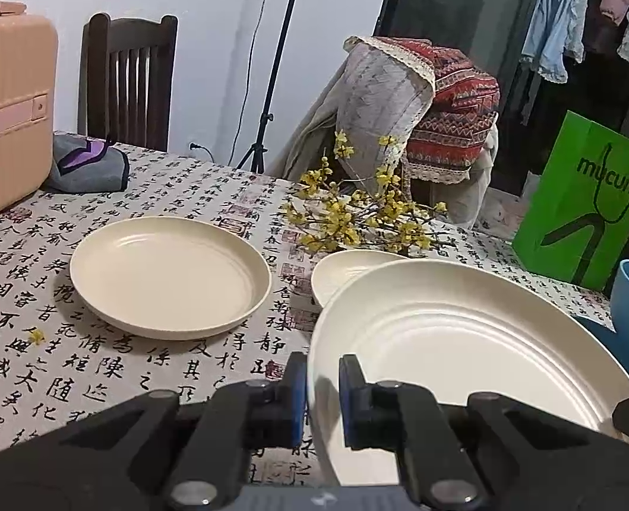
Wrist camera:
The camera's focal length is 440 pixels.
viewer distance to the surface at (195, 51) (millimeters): 1412
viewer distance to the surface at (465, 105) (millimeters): 1146
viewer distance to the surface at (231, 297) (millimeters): 451
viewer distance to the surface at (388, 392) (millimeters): 110
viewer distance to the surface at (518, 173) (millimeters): 3619
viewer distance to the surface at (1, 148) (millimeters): 415
